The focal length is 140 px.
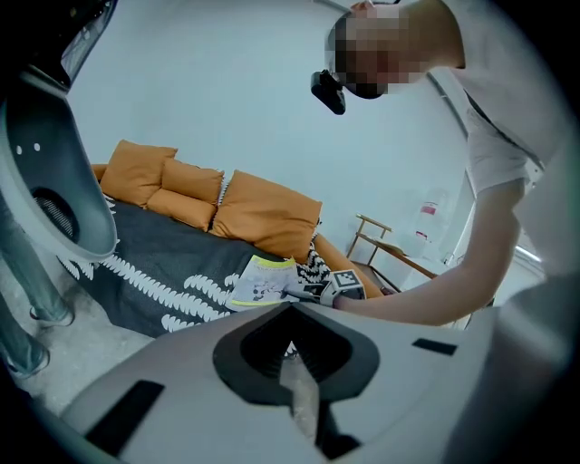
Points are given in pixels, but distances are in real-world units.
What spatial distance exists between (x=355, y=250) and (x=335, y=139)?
935 mm

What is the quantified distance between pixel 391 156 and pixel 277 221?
1105mm

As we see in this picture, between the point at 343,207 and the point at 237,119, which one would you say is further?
the point at 343,207

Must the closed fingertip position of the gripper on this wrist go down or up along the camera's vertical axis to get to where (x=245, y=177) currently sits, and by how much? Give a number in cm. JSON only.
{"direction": "up", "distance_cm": 35.1}

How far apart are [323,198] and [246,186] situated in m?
0.54

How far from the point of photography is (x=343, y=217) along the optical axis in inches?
40.17

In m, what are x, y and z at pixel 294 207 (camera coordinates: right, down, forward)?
(0.028, -0.135, 0.721)

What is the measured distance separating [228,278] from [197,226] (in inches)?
15.07

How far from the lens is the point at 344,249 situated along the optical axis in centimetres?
112.2

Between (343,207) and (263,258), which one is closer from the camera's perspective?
(263,258)

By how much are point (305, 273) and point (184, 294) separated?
505 mm

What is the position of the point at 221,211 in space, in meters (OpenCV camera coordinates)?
(-0.344, -0.106, 0.655)

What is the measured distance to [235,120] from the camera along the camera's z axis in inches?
27.29

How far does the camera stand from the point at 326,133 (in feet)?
2.62

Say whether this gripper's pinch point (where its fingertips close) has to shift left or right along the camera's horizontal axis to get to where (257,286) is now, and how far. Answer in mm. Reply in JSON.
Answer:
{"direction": "left", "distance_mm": 104}

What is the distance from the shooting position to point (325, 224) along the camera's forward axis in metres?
1.02

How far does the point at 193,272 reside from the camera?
1.168ft

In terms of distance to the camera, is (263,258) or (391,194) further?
(391,194)

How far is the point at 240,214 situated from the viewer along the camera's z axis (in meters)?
0.65

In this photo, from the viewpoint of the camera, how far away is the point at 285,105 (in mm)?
702

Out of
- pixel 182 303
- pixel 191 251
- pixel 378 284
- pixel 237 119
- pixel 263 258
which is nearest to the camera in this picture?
pixel 182 303

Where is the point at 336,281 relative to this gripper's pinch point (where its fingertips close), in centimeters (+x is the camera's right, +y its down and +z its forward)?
(10.7, 6.5, 19.9)

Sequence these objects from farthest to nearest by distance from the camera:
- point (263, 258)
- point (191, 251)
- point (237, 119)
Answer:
point (237, 119), point (263, 258), point (191, 251)

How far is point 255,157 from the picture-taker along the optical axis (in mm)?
794

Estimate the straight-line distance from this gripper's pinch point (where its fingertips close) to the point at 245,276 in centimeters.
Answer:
36.9

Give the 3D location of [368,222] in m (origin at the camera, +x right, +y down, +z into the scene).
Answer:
(0.640, -0.079, 1.009)

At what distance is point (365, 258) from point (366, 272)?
0.763ft
